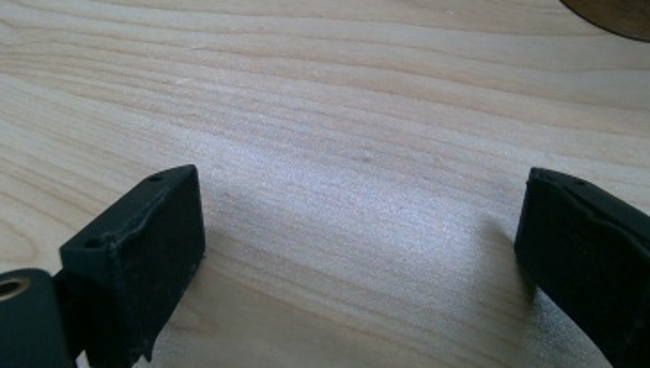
Input: Depth to the spot at pixel (386, 97), please. Reply in plain English.
Output: The z-distance from the camera to the spot at pixel (386, 97) is 12.1 centimeters.
Input: Tell me if the spot at pixel (297, 250) is beyond 7 centimeters from the camera. Yes or no?
Output: yes
Input: How far is the spot at pixel (386, 97) to the spot at pixel (297, 250)? Reply in plain English.
Output: The vector from the spot at pixel (386, 97) to the spot at pixel (297, 250) has a length of 5.6 centimeters.
Input: Measure the straight-line distance from the spot at pixel (479, 134) to the spot at pixel (327, 167). Reply in plain English.
Output: Straight-line distance, the spot at pixel (479, 134) to the spot at pixel (327, 167): 4.7 centimeters.
Input: how far away is the spot at pixel (327, 167) from the camera in this shot
Reply in plain English.
Output: The range from the camera to the spot at pixel (327, 167) is 11.1 centimeters.
